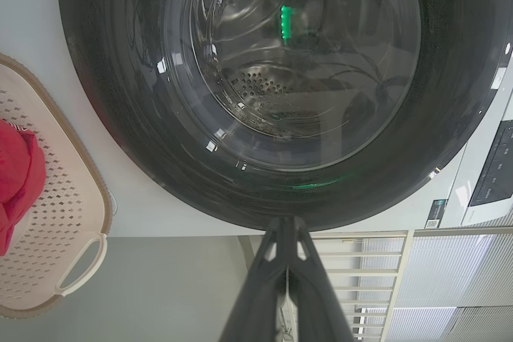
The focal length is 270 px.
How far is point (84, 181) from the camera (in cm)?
41.0
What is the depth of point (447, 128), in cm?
31.7
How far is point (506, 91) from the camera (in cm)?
32.5
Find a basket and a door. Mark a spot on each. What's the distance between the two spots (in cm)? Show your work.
Basket: at (68, 202), depth ≈ 41.6 cm
Door: at (113, 113), depth ≈ 32.8 cm
Difference across the image ≈ 17.5 cm
Depth difference = 41.6 - 32.8 = 8.8 cm
Straight-line distance = √(difference across the image² + depth difference²) = √(17.5² + 8.8²) = 19.6 cm
